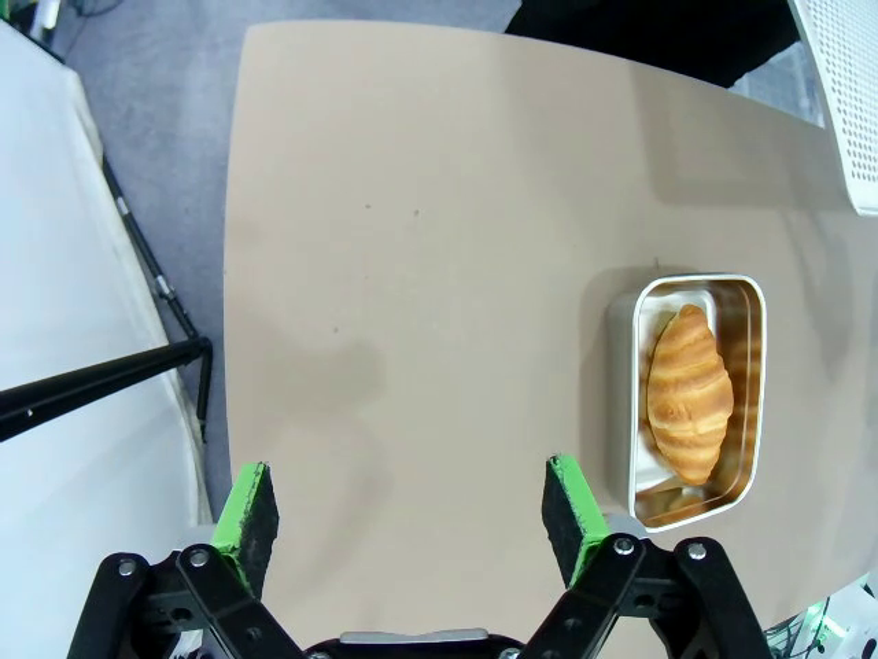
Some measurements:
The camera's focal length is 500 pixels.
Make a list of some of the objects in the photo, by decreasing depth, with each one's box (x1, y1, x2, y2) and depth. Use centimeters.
- white fabric panel: [0, 23, 207, 658]; 77.3 cm
- black metal stand: [0, 159, 213, 442]; 36.9 cm
- silver metal tray: [608, 273, 766, 531]; 34.1 cm
- golden brown croissant: [646, 305, 734, 485]; 32.5 cm

